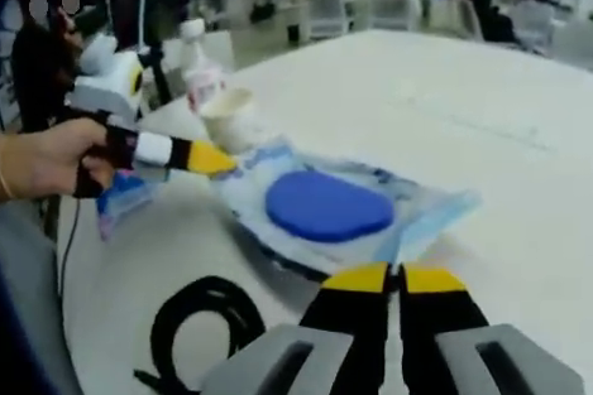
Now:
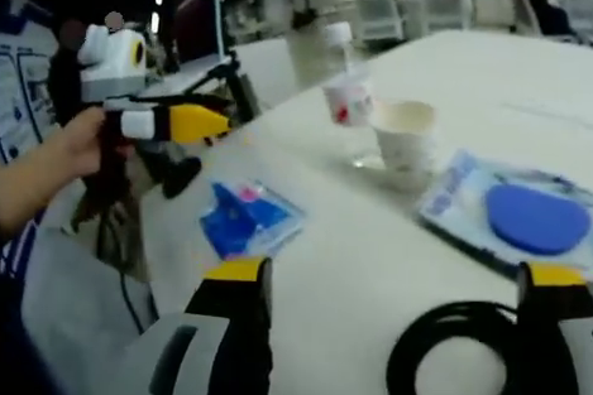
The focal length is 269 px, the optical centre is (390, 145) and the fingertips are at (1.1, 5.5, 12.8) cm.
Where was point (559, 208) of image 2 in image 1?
[355, 198]
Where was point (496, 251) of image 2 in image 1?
[258, 232]
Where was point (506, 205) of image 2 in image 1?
[291, 190]
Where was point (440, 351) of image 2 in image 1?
[193, 321]
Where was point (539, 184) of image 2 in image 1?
[350, 175]
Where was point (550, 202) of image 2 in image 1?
[348, 191]
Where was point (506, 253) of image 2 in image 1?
[268, 235]
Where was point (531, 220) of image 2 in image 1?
[313, 206]
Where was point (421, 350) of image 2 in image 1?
[179, 320]
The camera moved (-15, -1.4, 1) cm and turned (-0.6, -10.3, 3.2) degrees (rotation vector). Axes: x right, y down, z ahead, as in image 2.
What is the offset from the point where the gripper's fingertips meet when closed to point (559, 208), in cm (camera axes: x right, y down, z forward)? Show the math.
In image 1: (355, 198)
Lens distortion: too large to triangulate
Depth ≈ 21.8 cm
Right of the camera ≈ 16.3 cm
Down from the camera ≈ 6.2 cm
From the fingertips = (right, down, depth) - fingertips = (16.3, 6.2, 21.8) - (1.1, 5.5, 12.8) = (15.2, 0.7, 9.0) cm
Between the fingers? no
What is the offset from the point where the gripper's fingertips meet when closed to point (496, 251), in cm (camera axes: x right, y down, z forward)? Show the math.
In image 1: (258, 232)
Lens distortion: too large to triangulate
Depth ≈ 19.6 cm
Right of the camera ≈ 8.6 cm
Down from the camera ≈ 8.7 cm
From the fingertips = (right, down, depth) - fingertips = (8.6, 8.7, 19.6) - (1.1, 5.5, 12.8) = (7.5, 3.2, 6.8) cm
Between the fingers? no
